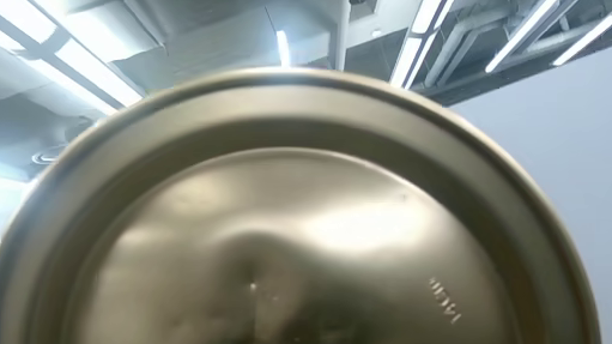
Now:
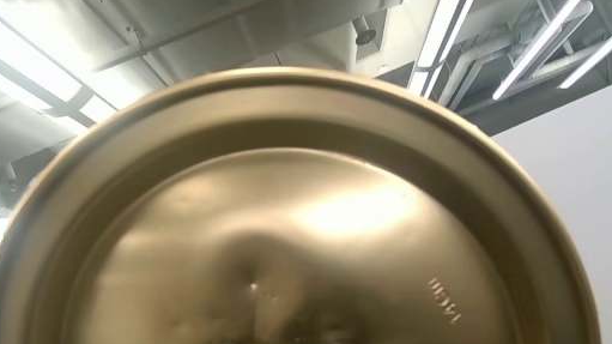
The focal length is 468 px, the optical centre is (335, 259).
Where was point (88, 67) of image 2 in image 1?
[64, 8]
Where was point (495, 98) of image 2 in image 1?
[487, 71]
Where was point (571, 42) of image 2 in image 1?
[568, 18]
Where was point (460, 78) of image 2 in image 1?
[454, 48]
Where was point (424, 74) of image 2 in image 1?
[418, 41]
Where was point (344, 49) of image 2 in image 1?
[336, 9]
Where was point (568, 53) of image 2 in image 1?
[564, 29]
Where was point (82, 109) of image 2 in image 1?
[57, 53]
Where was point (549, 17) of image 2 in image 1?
out of view
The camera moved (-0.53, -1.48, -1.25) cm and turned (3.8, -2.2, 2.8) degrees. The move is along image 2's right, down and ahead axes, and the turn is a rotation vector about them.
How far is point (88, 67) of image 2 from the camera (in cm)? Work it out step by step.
Match in image 1: (64, 8)
Lens distortion: small
With the camera's turn undone = (64, 8) rotated by (-3.8, 2.2, -2.8) degrees = (85, 64)
Shift in x = 85 − 88 = -3 px, too small to triangulate
Estimated depth ≈ 199.0 cm
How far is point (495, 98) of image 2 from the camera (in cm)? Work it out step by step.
Match in image 1: (487, 71)
Lens distortion: small
With the camera's turn undone = (487, 71) rotated by (-3.8, 2.2, -2.8) degrees = (495, 97)
Shift in y = 97 − 98 = -1 px, too small to triangulate
Estimated depth ≈ 483.9 cm
